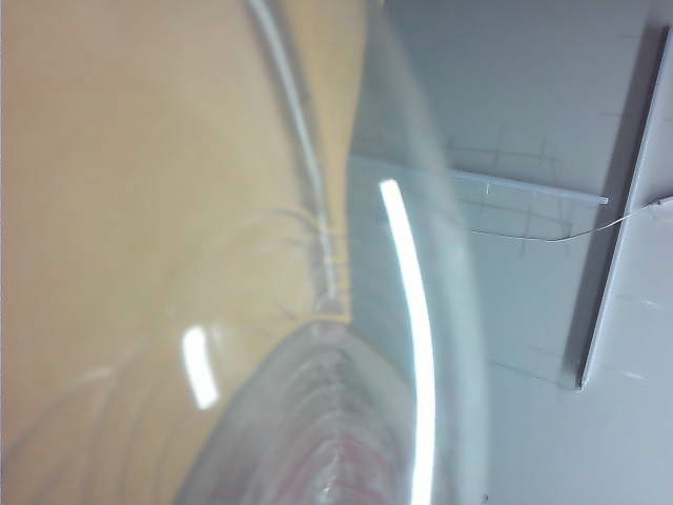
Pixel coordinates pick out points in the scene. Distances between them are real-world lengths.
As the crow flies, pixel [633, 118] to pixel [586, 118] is 0.14 meters.
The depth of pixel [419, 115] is 1.69 meters.
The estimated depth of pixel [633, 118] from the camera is 1.54 meters.
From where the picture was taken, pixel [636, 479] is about 1.63 meters away.
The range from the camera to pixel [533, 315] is 1.66 meters.
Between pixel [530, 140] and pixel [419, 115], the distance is 0.38 meters.
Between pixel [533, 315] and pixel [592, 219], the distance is 0.37 meters.
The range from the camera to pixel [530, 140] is 1.61 meters.
